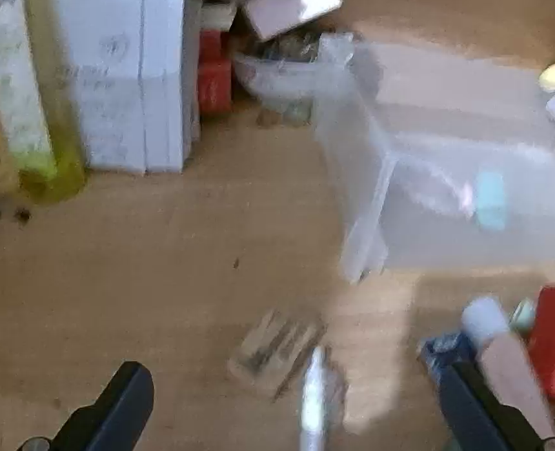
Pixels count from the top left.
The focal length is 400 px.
farther from camera (the yellow-green bottle at <17, 54> vs the surface at <240, 138>) = surface at <240, 138>
camera-to-surface at <88, 428> distance (cm) = 7.2
Euclidean the yellow-green bottle at <17, 54>–the surface at <126, 235> (cm) = 12.6
